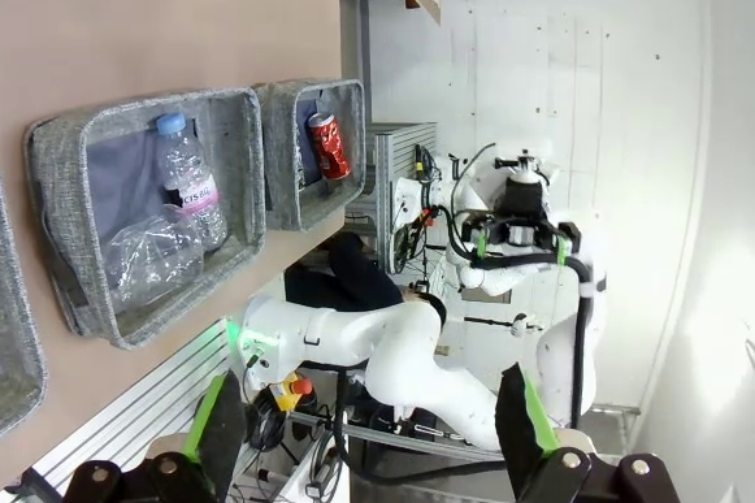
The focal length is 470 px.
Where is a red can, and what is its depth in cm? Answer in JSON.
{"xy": [328, 147], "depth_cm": 85.3}
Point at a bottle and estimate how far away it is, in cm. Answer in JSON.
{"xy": [186, 180], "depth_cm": 50.3}
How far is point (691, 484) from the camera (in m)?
2.310
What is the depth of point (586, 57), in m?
2.824
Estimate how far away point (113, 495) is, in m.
0.089
